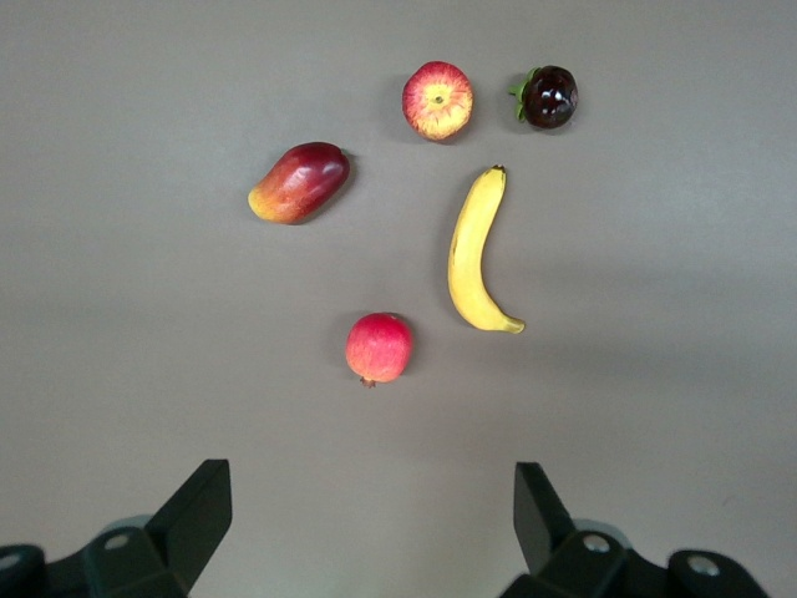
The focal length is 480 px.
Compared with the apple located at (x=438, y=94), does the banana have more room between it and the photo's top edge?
Yes

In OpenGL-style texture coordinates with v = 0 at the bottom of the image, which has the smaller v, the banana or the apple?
The banana

